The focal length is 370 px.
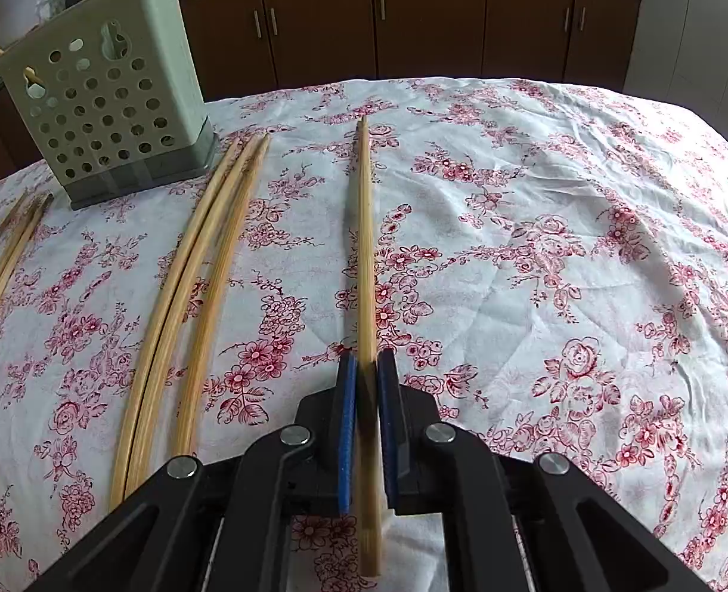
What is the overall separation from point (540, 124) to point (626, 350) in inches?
7.84

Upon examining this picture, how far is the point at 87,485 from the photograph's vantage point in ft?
0.338

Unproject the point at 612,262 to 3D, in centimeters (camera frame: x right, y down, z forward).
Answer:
(12.4, -1.5, 15.3)

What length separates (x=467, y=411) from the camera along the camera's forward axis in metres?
0.120

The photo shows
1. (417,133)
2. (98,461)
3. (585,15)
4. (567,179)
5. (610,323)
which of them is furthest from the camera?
(585,15)

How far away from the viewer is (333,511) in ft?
0.225

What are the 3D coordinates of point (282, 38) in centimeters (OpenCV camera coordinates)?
(-29.2, -89.7, 104.1)

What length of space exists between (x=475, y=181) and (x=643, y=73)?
5.452ft

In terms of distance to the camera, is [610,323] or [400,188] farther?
[400,188]

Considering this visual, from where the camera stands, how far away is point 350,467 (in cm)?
7.6

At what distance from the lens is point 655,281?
0.140m

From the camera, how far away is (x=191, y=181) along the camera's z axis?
0.718ft

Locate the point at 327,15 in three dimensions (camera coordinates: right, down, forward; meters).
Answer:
(-0.128, -0.953, 0.990)

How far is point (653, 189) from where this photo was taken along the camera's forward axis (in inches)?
7.58

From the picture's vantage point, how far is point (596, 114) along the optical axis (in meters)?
0.260

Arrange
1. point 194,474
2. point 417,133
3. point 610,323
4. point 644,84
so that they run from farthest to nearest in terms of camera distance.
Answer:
point 644,84
point 417,133
point 610,323
point 194,474

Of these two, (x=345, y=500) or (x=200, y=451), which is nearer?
(x=345, y=500)

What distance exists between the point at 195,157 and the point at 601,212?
0.832 feet

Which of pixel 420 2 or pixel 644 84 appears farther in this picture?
pixel 644 84

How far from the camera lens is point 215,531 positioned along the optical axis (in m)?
0.065

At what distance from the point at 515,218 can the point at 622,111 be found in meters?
0.257

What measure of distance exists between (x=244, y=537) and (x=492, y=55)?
5.011ft

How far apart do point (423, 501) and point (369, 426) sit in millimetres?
49
